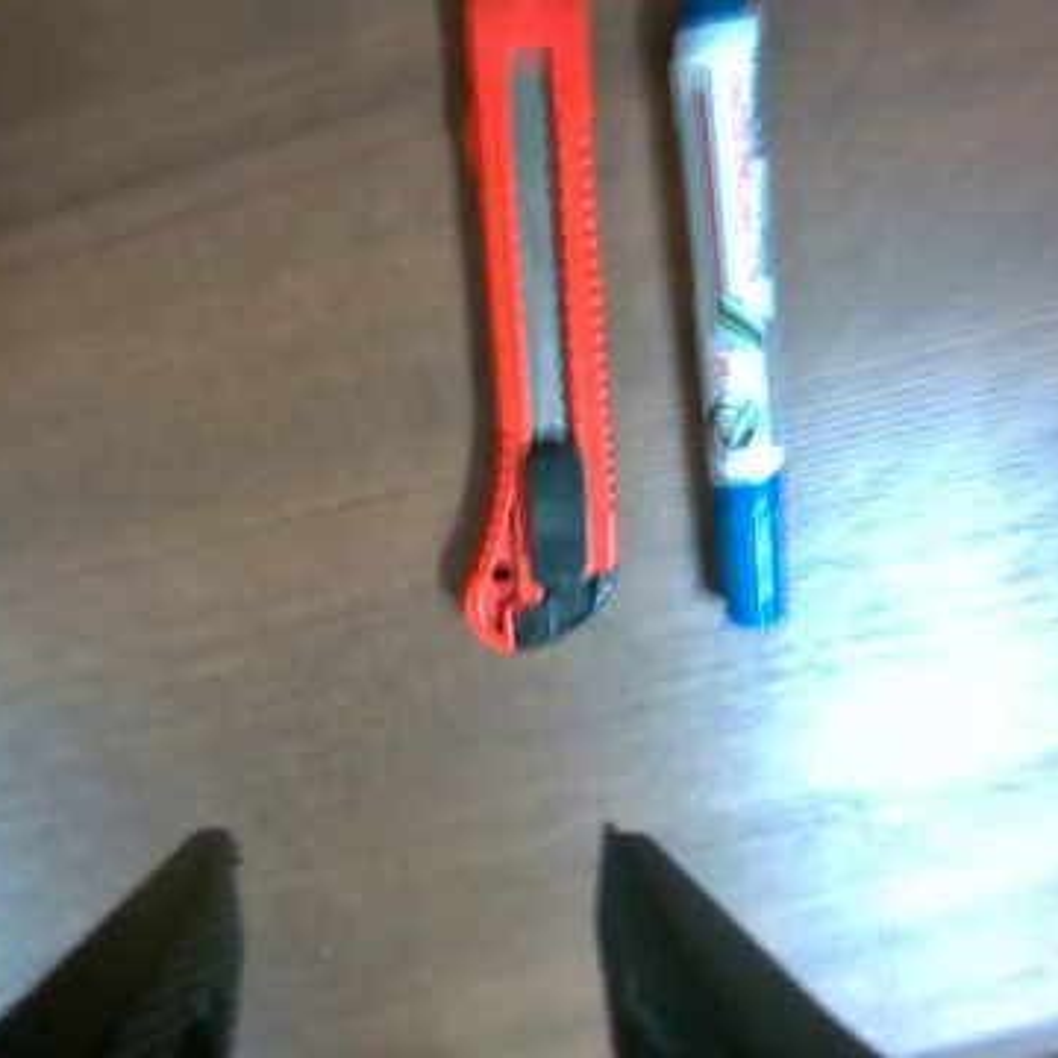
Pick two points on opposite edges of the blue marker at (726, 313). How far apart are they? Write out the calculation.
Actual size: about 1.6 cm
Edges: (698, 315), (774, 311)
Apparent size = sqrt((774 - 698)^2 + (315 - 311)^2) = 76 px
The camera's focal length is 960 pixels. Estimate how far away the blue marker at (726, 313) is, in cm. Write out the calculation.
Depth = focal length * actual size / apparent size = 960 * 1.6 / 76 = 20.2 cm
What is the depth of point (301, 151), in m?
0.203
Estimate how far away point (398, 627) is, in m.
0.241
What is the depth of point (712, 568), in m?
0.237
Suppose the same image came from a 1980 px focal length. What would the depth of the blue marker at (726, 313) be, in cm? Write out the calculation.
Depth = focal length * actual size / apparent size = 1980 * 1.6 / 76 = 41.7 cm
